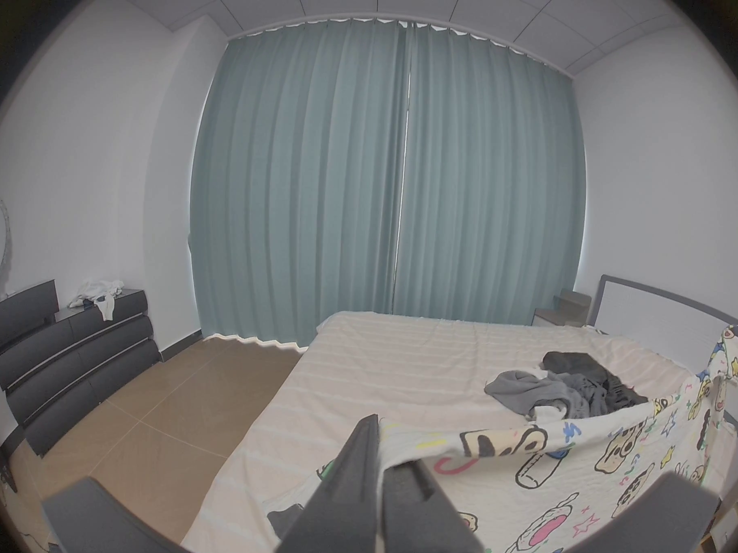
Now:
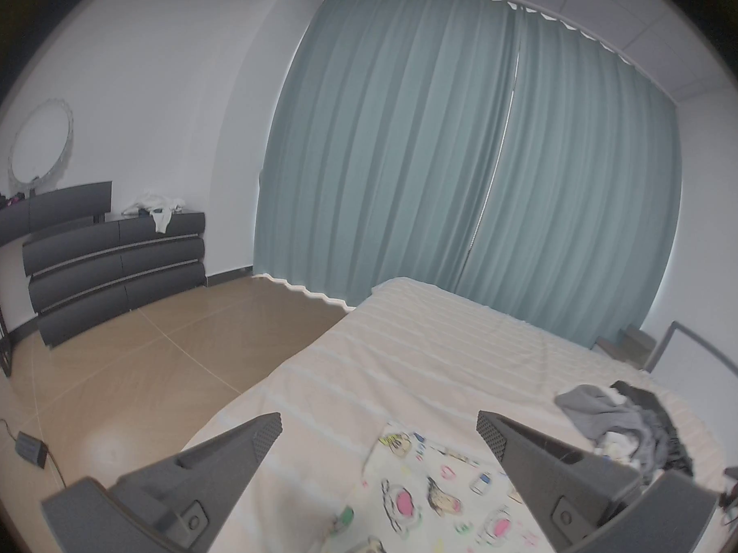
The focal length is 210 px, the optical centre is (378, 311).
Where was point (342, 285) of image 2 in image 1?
[289, 329]
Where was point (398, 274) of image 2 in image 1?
[337, 308]
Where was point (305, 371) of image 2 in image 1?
[269, 428]
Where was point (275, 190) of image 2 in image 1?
[206, 252]
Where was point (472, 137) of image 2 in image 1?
[376, 166]
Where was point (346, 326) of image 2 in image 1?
[295, 379]
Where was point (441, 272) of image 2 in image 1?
[375, 296]
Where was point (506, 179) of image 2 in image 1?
[414, 198]
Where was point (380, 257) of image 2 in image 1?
[318, 295]
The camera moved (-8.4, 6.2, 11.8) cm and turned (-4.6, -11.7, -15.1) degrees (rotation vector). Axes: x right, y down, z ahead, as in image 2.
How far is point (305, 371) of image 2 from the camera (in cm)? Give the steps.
Same point in image 1: (269, 428)
Lens distortion: too large to triangulate
Depth ≈ 35.7 cm
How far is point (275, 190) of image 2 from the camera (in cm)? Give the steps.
Same point in image 1: (206, 252)
Lens distortion: too large to triangulate
Depth ≈ 141.3 cm
